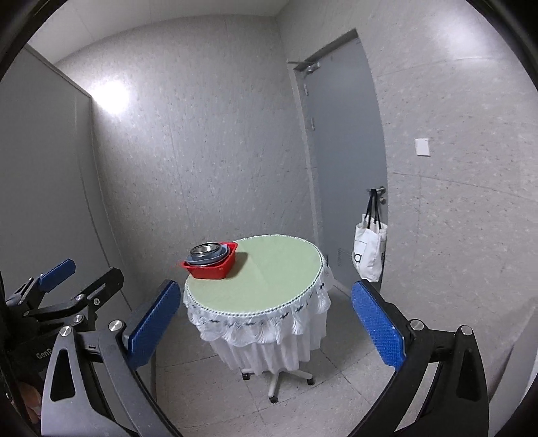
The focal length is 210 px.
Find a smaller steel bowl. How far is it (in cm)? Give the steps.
Location: (206, 249)
Opposite edges: (190, 254), (221, 246)
Span in pixels = √((221 − 190)² + (254 − 246)²) = 32 px
True span ≈ 13.6 cm
Distance = focal length × true span ÷ span in pixels = 210 × 13.6 ÷ 32 = 89.2 cm
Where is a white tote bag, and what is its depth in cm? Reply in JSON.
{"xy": [370, 232], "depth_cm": 124.1}
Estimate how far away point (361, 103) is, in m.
1.132
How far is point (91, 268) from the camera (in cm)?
90.8
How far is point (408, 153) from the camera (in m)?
0.905
